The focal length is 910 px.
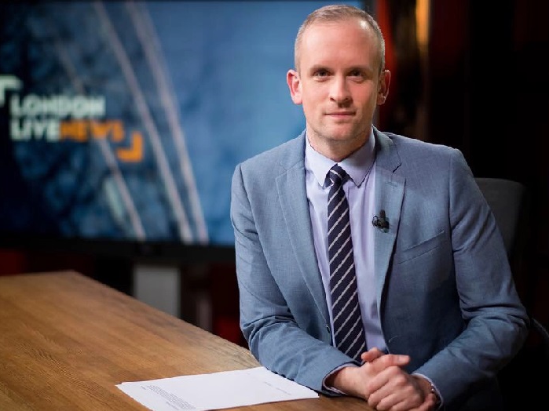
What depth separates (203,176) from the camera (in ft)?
11.9

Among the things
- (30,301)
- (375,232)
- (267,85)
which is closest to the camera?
(375,232)

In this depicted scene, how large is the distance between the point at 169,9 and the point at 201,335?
194cm

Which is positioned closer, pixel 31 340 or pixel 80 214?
pixel 31 340

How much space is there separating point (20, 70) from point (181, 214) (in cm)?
97

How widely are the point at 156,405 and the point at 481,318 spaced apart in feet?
2.09

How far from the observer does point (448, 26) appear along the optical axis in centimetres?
355

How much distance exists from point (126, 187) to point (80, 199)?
0.23 m

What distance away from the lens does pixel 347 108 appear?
170 centimetres

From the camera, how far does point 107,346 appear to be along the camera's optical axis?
1.94m

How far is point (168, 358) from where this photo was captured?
184 centimetres

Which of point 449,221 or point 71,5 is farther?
point 71,5

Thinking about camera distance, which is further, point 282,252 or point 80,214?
point 80,214

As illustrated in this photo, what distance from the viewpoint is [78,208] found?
3.80 metres

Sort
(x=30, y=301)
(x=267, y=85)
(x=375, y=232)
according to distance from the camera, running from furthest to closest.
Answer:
(x=267, y=85) → (x=30, y=301) → (x=375, y=232)

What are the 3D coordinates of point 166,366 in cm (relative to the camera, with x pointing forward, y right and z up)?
(178, -21, -32)

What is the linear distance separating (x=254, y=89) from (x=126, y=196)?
0.69 metres

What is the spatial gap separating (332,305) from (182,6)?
2126mm

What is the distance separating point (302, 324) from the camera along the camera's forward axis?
184 cm

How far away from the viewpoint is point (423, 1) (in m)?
3.50

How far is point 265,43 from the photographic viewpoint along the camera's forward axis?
3529 millimetres

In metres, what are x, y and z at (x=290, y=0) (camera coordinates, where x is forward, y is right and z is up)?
(3.49, 0.06, 0.79)

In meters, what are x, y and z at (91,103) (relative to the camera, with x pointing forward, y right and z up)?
(3.76, -0.76, 0.42)
